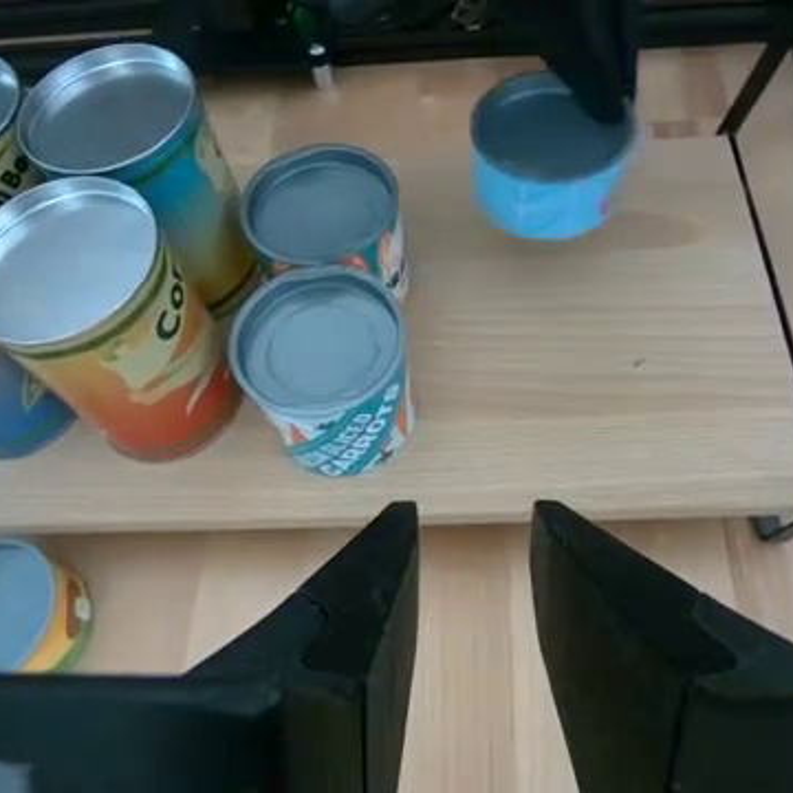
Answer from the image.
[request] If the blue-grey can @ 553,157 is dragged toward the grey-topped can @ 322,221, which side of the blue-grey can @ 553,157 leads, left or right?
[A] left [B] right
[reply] [A]
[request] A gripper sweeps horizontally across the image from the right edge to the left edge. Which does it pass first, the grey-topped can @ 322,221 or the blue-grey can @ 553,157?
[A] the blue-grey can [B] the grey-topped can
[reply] [A]
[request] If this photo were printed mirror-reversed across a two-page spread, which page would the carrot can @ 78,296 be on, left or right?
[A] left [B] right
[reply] [B]
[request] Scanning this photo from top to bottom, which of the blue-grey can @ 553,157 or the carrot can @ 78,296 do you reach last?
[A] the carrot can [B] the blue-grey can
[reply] [A]
